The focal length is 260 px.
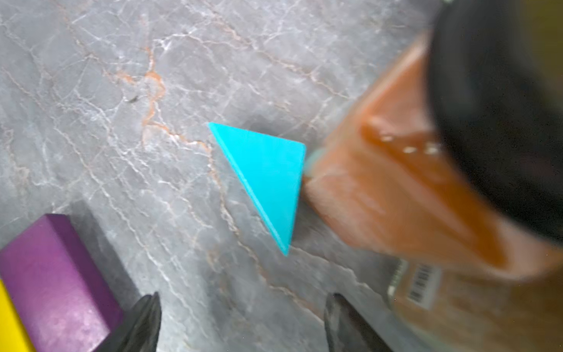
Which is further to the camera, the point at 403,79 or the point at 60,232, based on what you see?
the point at 60,232

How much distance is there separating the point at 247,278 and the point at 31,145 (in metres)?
0.132

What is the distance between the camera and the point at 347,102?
0.469 feet

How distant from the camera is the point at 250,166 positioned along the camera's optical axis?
0.102 m

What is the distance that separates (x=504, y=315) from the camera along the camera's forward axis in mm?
77

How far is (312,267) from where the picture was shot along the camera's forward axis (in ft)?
0.420

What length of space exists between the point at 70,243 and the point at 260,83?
119 millimetres

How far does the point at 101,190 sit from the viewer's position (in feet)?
0.395

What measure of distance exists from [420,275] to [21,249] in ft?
0.554

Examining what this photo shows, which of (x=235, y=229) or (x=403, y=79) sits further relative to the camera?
(x=235, y=229)

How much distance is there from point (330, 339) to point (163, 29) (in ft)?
0.549

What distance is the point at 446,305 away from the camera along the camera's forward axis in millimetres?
95

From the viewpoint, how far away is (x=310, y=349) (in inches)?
4.82

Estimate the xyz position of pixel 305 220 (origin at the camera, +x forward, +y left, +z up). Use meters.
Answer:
(0.131, -0.010, -0.020)

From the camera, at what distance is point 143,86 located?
0.430 feet

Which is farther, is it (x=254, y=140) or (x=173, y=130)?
(x=173, y=130)

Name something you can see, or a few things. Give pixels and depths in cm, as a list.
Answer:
- teal triangle (268, 169): 10.2 cm
- brown spice jar (399, 189): 5.6 cm

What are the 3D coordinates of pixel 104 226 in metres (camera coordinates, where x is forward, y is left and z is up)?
(0.118, 0.088, -0.024)
